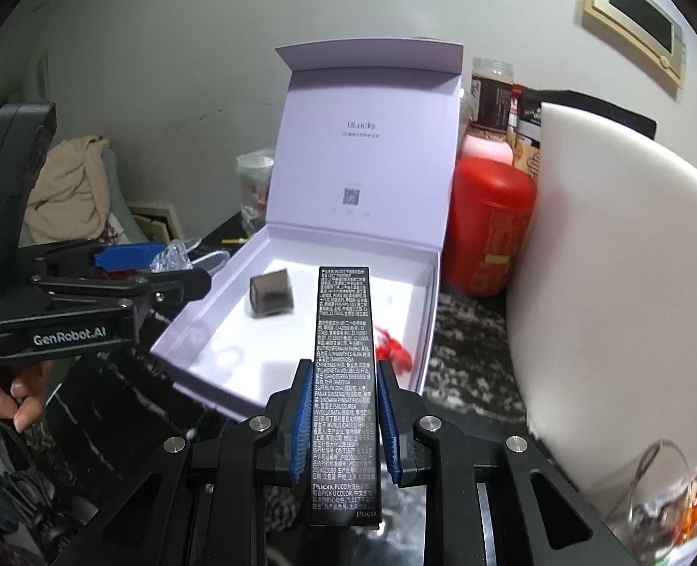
Figure out whether pixel [351, 517] or pixel [501, 287] is nearer the camera.
pixel [351, 517]

Estimate the distance that separates pixel [501, 287] and pixel [144, 399]. Use centimetres.
43.1 cm

Could you work out the distance between pixel [351, 517] and pixel [249, 502], in centimetres?
4.8 cm

From the camera's point of view, how much farther is pixel [488, 187] than pixel [249, 502], in centimetres?
20.9 cm

